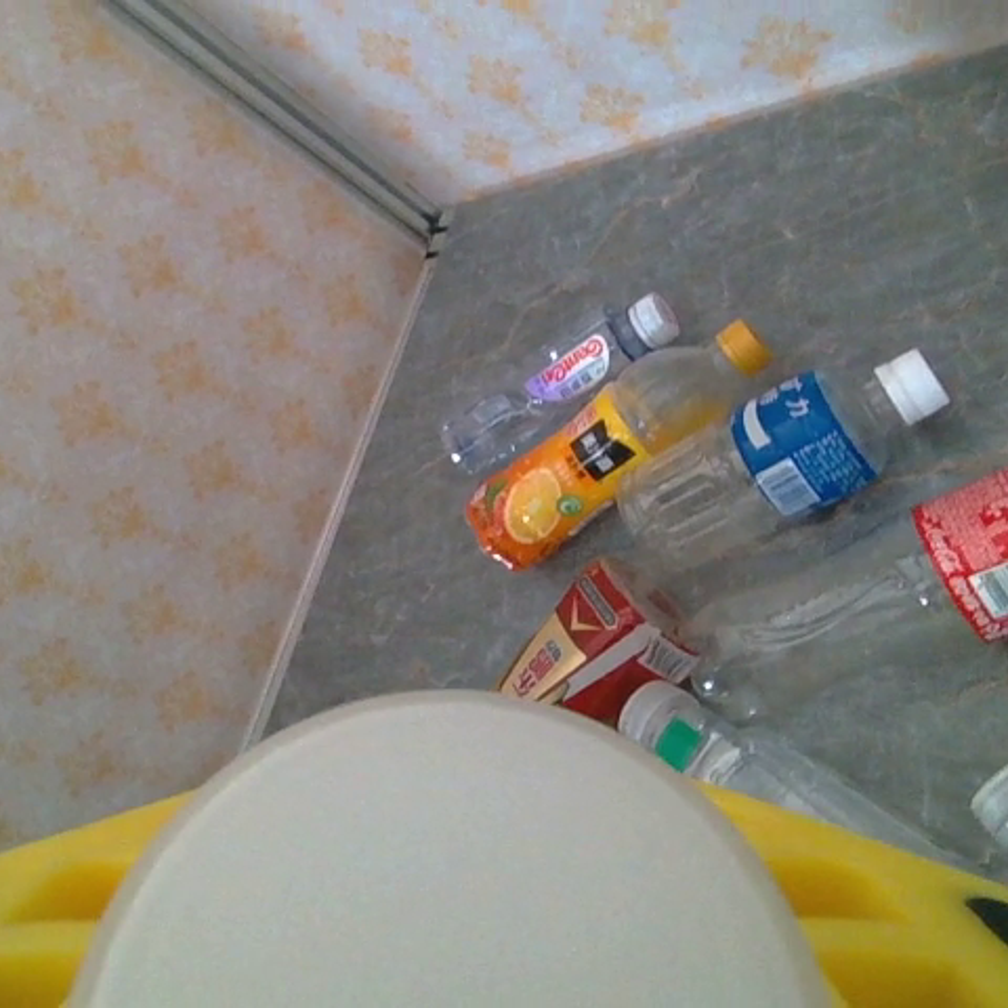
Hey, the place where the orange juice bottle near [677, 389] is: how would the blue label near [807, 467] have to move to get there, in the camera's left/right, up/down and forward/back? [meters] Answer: 0.042 to the left, 0.046 up and 0.072 forward
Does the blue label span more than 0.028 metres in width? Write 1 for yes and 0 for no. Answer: 1
